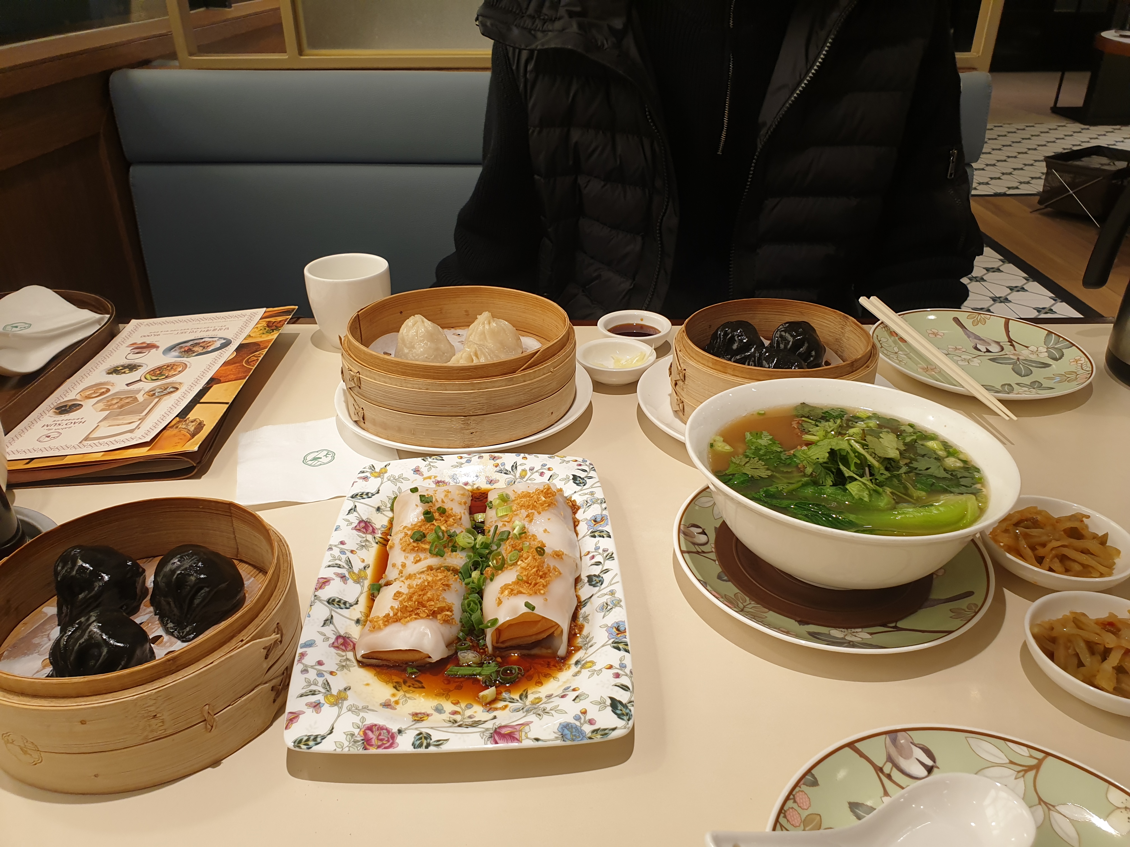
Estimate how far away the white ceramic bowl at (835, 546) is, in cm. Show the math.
Opposite edges: (693, 463), (1015, 463)
Real size ≈ 20.6 cm
Apparent size = 1015 − 693 = 322 px
Focal length ≈ 850 px
Distance from the camera = focal length × real size / apparent size = 850 × 20.6 / 322 = 54.4 cm
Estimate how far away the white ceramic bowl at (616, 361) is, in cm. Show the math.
Opposite edges: (576, 359), (656, 359)
Real size ≈ 7.6 cm
Apparent size = 656 − 576 = 80 px
Distance from the camera = focal length × real size / apparent size = 850 × 7.6 / 80 = 80.8 cm
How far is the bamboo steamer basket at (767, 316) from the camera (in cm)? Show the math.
Opposite edges: (668, 376), (870, 335)
Real size ≈ 17.9 cm
Apparent size = √((870 − 668)² + (376 − 335)²) = 206 px
Distance from the camera = focal length × real size / apparent size = 850 × 17.9 / 206 = 73.9 cm
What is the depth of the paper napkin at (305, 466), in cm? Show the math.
Opposite edges: (237, 478), (373, 461)
Real size ≈ 11.2 cm
Apparent size = √((373 − 237)² + (478 − 461)²) = 137 px
Distance from the camera = focal length × real size / apparent size = 850 × 11.2 / 137 = 69.5 cm
